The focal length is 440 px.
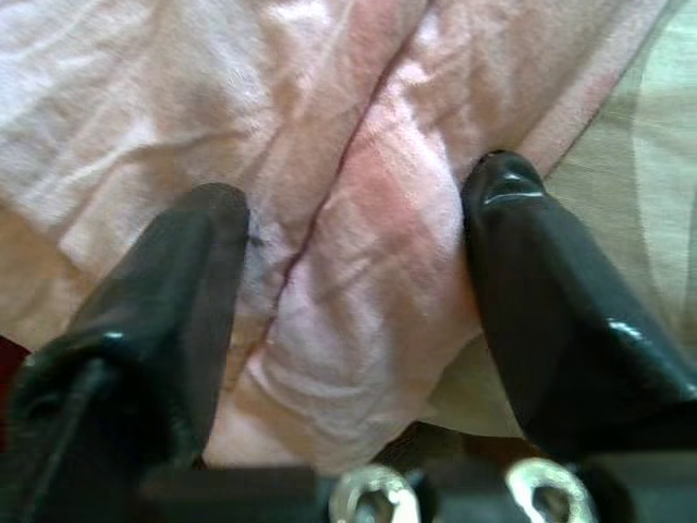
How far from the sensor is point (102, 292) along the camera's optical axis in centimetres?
5.9

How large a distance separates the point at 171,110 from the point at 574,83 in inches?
3.22

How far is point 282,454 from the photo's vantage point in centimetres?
11.3

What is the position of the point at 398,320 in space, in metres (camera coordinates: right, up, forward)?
(0.012, -0.014, 0.092)

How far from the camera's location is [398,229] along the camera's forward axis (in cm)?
8.6

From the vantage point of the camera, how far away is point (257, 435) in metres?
0.113

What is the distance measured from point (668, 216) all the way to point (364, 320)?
69 mm

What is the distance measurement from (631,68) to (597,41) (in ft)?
0.040

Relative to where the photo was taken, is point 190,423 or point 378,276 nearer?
point 190,423

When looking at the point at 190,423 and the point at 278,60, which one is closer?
the point at 190,423

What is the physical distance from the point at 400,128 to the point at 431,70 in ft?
0.038

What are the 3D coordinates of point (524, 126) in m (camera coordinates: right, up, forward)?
(0.038, 0.027, 0.089)

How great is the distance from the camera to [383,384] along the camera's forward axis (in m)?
0.102

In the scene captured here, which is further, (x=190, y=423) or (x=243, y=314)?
(x=243, y=314)

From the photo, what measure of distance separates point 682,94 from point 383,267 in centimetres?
7.3

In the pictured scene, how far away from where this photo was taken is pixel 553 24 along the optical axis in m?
0.080

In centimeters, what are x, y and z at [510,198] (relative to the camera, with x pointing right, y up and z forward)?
(3.0, 1.0, 7.8)

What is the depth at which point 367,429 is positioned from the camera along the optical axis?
0.357ft

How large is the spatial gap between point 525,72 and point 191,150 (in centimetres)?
6.8

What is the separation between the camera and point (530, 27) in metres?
0.079

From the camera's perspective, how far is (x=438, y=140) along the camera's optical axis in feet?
0.280
